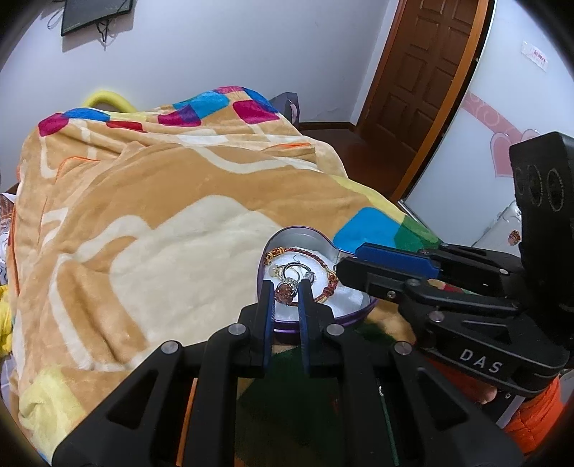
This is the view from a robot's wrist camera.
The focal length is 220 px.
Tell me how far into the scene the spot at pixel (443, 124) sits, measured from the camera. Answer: 760 millimeters
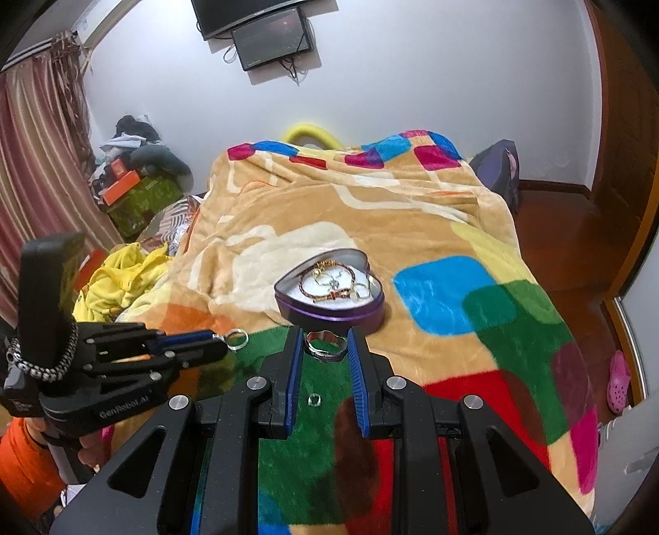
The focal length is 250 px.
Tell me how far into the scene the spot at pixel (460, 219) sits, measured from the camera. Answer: 362 millimeters
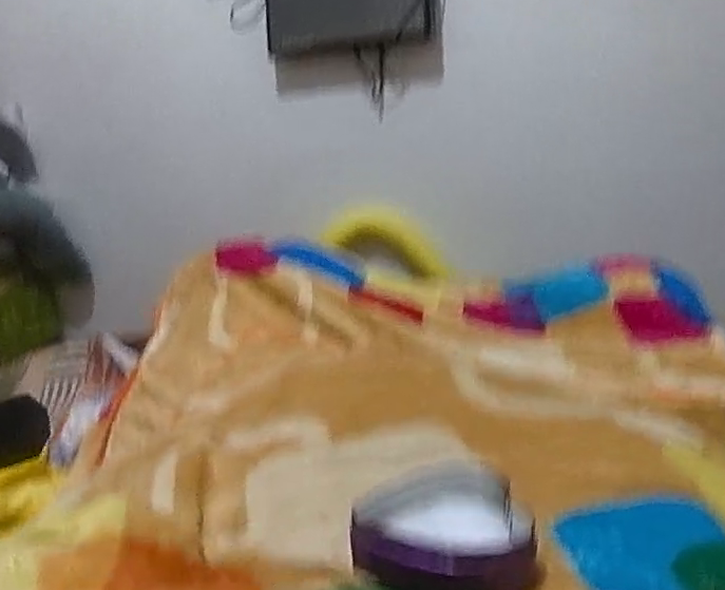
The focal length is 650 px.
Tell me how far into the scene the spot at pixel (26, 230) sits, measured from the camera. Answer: 1698 millimeters
